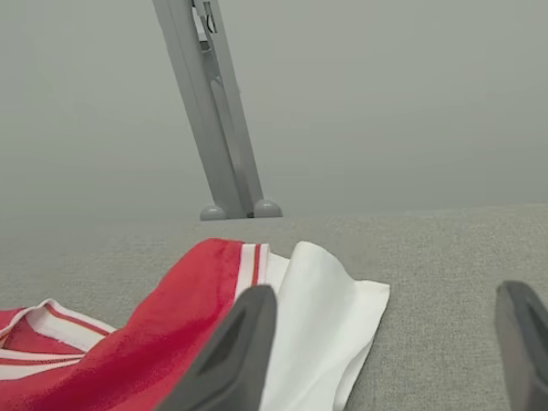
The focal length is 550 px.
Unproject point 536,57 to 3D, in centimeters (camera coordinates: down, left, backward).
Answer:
(-17.5, -30.2, -61.1)

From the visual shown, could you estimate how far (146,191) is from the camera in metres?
0.829

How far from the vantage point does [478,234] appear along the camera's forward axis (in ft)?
1.294

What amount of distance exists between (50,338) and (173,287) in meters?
0.087

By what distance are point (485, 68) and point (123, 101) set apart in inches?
18.12

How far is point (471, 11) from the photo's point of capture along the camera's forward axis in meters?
0.610

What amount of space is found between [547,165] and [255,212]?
410mm

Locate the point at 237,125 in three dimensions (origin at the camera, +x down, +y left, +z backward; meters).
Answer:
(-0.104, 0.046, -0.756)

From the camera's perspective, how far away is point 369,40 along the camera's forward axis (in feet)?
2.159

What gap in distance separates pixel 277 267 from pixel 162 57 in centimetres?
45.3

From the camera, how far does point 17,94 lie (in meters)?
0.800

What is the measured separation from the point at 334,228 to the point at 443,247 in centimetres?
9.5

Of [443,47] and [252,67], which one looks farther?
[252,67]

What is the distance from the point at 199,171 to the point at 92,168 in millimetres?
153

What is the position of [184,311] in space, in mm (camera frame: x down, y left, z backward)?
(60, 50, -320)

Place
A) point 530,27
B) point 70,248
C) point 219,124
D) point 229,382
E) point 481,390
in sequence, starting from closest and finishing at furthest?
point 229,382 → point 481,390 → point 70,248 → point 530,27 → point 219,124

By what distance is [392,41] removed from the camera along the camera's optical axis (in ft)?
2.133

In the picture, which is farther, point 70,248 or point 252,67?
point 252,67

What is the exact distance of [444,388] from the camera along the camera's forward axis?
0.260m

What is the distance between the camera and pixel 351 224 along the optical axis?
44.4 cm

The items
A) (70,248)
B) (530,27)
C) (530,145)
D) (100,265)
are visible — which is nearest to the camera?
(100,265)

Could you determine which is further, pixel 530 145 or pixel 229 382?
pixel 530 145

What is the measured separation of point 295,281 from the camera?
306mm
